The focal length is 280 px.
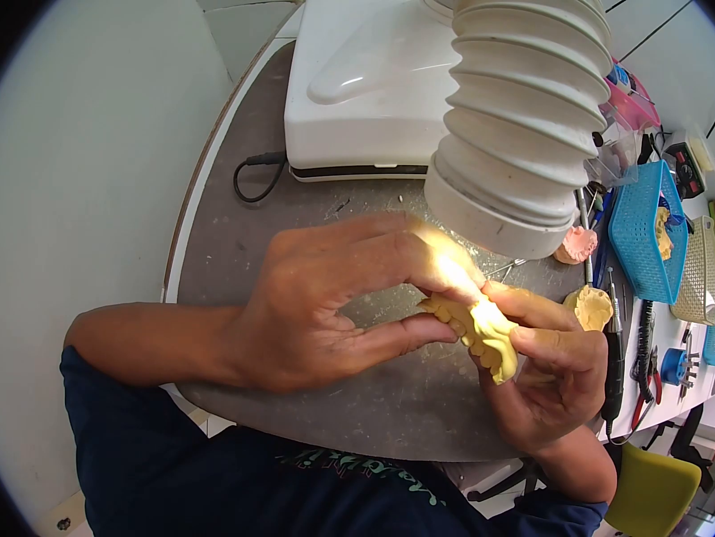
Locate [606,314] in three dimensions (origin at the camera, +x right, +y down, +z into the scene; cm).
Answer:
(23.9, 4.2, 18.0)

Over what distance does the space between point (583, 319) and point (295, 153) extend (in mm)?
285

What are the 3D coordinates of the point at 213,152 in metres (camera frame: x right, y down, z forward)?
(-0.131, -0.105, 0.208)

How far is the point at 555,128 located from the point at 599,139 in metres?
0.29

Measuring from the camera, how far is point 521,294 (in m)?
0.11

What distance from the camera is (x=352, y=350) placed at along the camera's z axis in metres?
0.12

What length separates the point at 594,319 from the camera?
18.8 cm

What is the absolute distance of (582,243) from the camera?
0.628ft

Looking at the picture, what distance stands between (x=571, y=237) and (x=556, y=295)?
0.06 meters

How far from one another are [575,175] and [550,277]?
186 mm

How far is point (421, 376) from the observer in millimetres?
197

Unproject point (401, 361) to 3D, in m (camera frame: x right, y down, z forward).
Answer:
(0.033, 0.070, 0.199)

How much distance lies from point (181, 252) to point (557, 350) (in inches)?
10.41

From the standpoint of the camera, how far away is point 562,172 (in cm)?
6.0

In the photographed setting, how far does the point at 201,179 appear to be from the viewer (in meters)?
0.21

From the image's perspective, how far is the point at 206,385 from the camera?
19.5cm

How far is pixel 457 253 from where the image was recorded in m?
0.11
